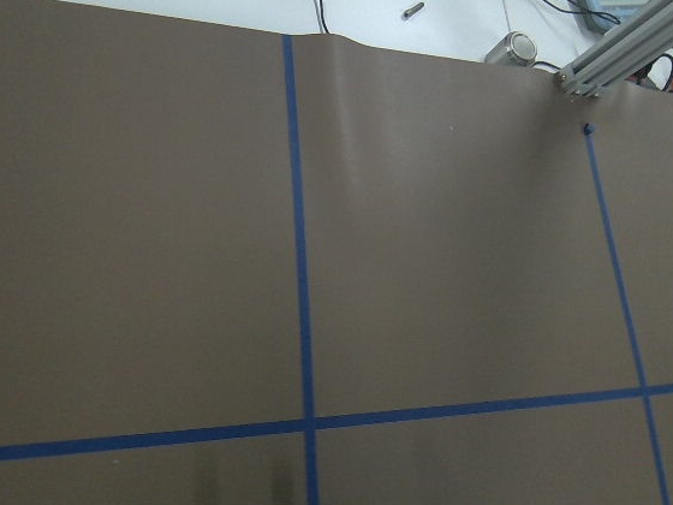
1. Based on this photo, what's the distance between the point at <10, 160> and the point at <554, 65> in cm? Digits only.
79.7
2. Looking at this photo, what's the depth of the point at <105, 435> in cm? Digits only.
44.1
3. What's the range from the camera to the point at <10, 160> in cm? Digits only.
47.0
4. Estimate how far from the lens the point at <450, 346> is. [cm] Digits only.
57.4
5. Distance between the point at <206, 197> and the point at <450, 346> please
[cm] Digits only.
28.5
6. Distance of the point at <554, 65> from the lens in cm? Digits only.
90.3
